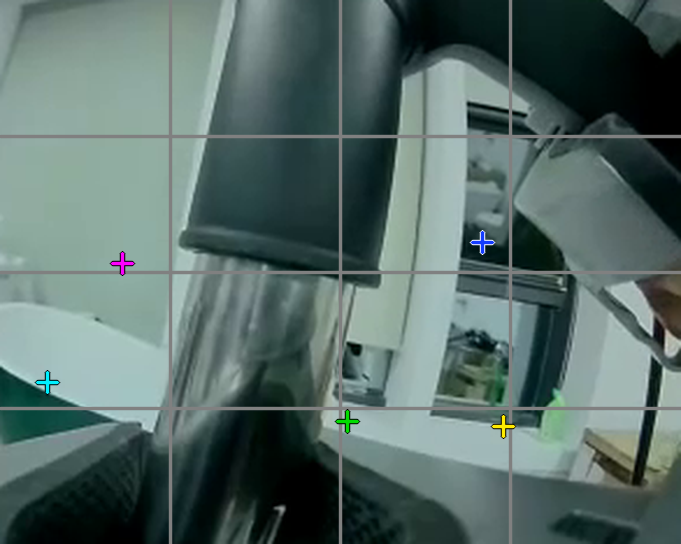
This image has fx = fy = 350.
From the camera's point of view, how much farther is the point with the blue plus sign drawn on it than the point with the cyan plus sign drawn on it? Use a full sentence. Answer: The depth of the point with the blue plus sign drawn on it exceeds that of the point with the cyan plus sign drawn on it by 0.88 metres.
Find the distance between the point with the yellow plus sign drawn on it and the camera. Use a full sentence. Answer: The distance between the lens and the point with the yellow plus sign drawn on it is 1.69 metres.
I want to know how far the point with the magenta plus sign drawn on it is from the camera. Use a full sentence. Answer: The z-distance from the camera to the point with the magenta plus sign drawn on it is 1.47 metres.
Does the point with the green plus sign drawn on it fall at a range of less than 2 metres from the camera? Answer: Yes
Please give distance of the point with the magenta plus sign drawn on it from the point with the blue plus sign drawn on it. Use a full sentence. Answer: Between the point with the magenta plus sign drawn on it and the point with the blue plus sign drawn on it, the distance is 1.74 metres.
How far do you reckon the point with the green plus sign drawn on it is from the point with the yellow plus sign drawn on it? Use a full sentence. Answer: The distance of the point with the green plus sign drawn on it from the point with the yellow plus sign drawn on it is about 0.81 metres.
